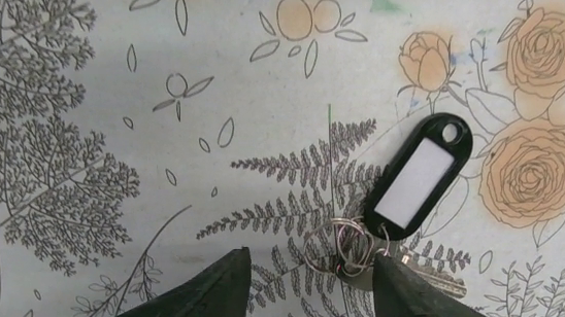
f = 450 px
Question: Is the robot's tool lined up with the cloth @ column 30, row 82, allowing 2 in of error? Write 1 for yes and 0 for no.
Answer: 0

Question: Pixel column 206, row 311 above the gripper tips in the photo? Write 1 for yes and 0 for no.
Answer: 0.

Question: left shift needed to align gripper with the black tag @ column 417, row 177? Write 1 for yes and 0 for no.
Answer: 0

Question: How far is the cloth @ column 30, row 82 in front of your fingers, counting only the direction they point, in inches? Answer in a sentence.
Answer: The axial distance from the jaws to the cloth @ column 30, row 82 is 1.3 in.

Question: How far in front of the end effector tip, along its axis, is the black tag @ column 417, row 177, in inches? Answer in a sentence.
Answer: Looking down the gripper's axis, the fingertips are behind the black tag @ column 417, row 177 by 1.0 in.

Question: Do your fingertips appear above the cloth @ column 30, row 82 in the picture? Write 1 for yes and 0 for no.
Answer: 0.

